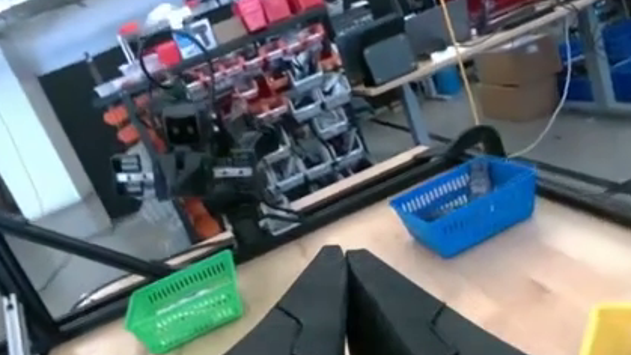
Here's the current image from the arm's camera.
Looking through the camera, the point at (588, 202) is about 55.3 centimetres away.
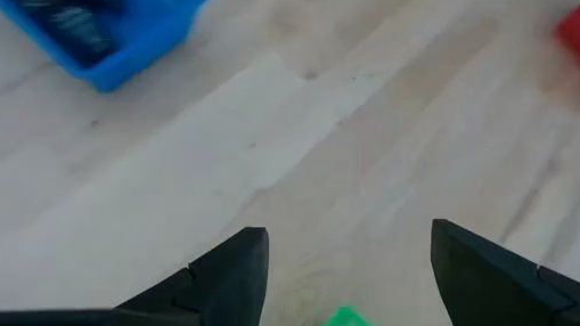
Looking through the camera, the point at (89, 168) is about 28.0 centimetres away.
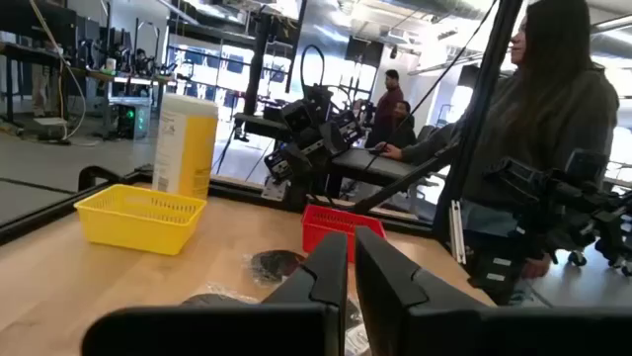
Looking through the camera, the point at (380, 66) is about 451.9 centimetres away.
